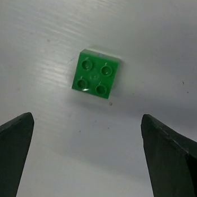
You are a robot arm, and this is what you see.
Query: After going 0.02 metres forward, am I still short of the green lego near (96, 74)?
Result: Yes
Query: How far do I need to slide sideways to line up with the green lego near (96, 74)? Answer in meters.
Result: 0.007 right
